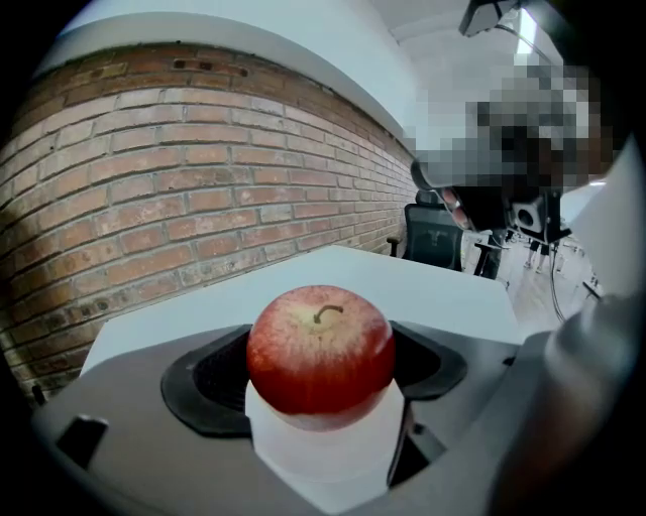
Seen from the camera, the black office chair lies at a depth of 1068 mm.
